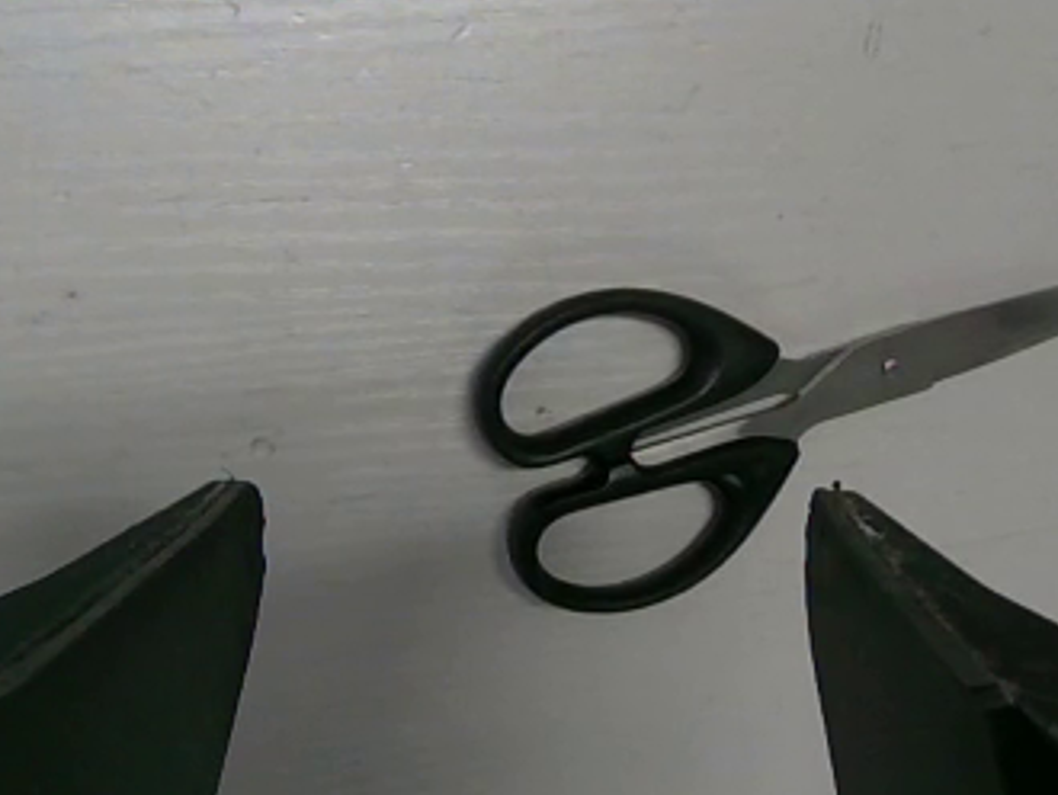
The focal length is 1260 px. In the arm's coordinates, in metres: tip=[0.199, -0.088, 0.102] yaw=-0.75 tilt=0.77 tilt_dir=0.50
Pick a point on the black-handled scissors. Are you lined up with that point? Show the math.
Black-handled scissors: pixel (735, 386)
Spot straight below the gripper: (399, 384)
Gap right in the picture ~ 0.066 m
Gap up in the picture ~ -0.002 m
Picture right, in the arm's axes = (cos(yaw), sin(yaw)) = (cos(-0.75), sin(-0.75)) = (0.732, -0.682)
Picture up, in the arm's axes = (-sin(yaw), cos(yaw)) = (0.682, 0.732)
Move = gap right * picture right + gap up * picture up = 0.066 * (0.732, -0.682) + (-0.002) * (0.682, 0.732) = (0.047, -0.046) m
Target = tip + move = (0.199, -0.088) + (0.047, -0.046) = (0.246, -0.134) m
Length of the move = sqrt(0.047**2 + (-0.046)**2) = 0.066 m
Lined up (within 0.02 m)? 0.066 >= 0.02, so no
